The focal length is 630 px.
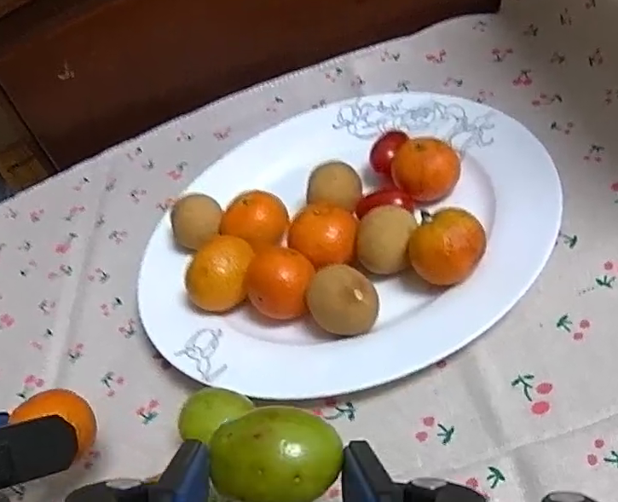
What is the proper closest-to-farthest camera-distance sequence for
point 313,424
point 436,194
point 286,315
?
point 313,424 → point 286,315 → point 436,194

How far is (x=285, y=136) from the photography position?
1.201 feet

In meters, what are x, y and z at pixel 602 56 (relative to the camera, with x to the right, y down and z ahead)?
(0.168, -0.114, 0.325)

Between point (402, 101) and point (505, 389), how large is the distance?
19.4 cm

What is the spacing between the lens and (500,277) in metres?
0.24

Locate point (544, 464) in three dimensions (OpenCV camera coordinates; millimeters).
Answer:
(76, 66, 184)

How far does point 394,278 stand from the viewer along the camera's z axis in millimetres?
265

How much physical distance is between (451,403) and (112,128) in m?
0.38

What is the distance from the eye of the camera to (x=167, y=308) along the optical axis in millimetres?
287

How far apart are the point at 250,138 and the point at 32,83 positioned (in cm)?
20.1

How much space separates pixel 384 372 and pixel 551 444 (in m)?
0.07

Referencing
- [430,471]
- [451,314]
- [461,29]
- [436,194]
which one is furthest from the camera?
[461,29]

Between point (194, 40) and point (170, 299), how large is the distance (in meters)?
0.24

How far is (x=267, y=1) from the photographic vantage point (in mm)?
427

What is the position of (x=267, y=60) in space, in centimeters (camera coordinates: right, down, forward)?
(-3.0, -14.3, 45.8)

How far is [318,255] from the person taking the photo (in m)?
0.27

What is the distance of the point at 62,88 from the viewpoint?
468 millimetres

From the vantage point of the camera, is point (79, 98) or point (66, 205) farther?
point (79, 98)

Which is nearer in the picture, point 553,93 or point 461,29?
point 553,93

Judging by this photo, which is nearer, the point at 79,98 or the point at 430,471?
the point at 430,471

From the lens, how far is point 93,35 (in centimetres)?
44.0

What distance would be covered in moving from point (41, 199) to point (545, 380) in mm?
388

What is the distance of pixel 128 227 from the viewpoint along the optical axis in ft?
1.24
